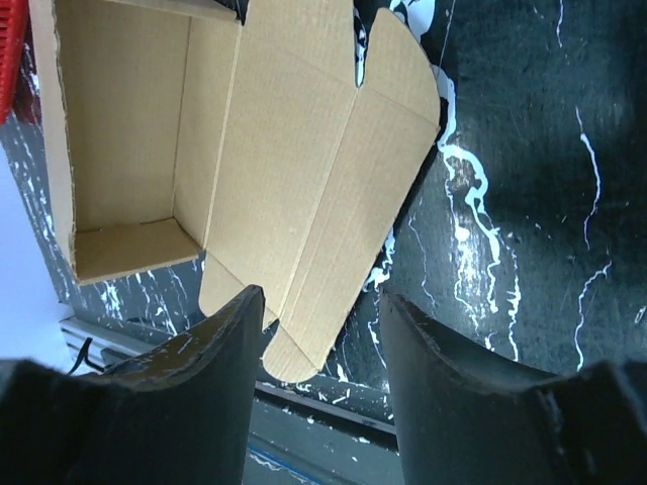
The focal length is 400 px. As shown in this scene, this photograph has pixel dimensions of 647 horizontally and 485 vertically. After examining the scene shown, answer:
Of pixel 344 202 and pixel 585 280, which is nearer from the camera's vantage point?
pixel 585 280

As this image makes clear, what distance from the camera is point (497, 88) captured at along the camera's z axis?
0.16 meters

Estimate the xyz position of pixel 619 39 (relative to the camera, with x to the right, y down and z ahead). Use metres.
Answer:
(0.098, -0.070, 0.132)

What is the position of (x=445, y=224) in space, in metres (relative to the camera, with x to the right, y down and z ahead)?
(0.057, -0.011, 0.191)

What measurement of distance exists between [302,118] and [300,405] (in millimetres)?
226

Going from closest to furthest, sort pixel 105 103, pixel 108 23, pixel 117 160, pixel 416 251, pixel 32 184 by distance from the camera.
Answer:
pixel 416 251 < pixel 108 23 < pixel 105 103 < pixel 117 160 < pixel 32 184

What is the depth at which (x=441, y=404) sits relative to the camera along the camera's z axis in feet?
0.24

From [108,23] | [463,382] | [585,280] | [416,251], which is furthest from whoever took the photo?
[108,23]

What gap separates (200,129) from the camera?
0.29 m

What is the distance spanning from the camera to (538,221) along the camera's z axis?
0.16 meters

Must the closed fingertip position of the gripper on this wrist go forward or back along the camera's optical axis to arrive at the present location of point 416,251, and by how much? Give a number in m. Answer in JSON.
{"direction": "forward", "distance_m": 0.056}

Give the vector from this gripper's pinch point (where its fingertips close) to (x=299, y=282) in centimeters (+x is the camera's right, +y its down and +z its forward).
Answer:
(-1.7, 0.5, 11.9)

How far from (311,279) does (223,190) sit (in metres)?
0.10

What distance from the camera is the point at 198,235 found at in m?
0.33

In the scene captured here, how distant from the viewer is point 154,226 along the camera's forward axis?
328 millimetres

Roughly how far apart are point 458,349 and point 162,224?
0.30 meters

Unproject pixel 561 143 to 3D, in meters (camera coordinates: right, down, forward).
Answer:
(0.090, -0.040, 0.151)

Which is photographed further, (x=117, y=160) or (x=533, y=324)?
(x=117, y=160)

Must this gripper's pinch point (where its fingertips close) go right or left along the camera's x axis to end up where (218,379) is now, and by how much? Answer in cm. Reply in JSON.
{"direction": "left", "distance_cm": 2.2}

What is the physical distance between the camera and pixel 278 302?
290 millimetres

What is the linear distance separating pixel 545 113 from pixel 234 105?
7.29 inches

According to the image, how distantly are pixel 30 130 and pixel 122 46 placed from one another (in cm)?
38.1

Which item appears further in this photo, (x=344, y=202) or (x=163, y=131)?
(x=163, y=131)

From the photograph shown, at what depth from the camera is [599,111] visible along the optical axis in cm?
14.0

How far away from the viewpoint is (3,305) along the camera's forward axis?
64.4cm

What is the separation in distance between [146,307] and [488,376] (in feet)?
1.47

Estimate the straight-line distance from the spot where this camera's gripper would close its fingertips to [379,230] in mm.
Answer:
77
